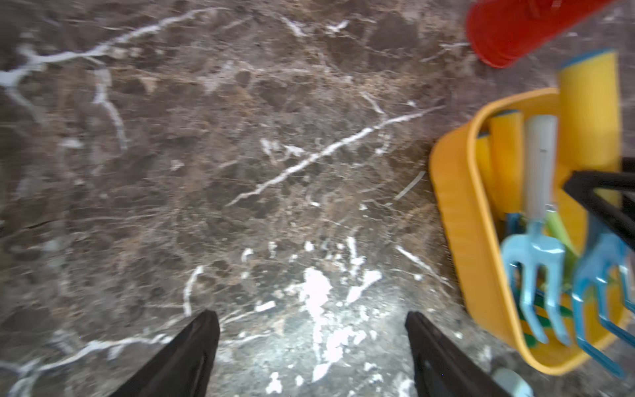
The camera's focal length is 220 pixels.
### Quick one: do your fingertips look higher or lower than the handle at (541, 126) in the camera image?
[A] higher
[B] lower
B

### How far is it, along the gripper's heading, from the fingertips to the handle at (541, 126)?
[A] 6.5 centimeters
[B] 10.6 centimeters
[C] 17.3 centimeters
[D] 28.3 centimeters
C

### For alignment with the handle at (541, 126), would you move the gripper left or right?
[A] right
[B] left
A

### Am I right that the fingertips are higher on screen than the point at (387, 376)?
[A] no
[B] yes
B

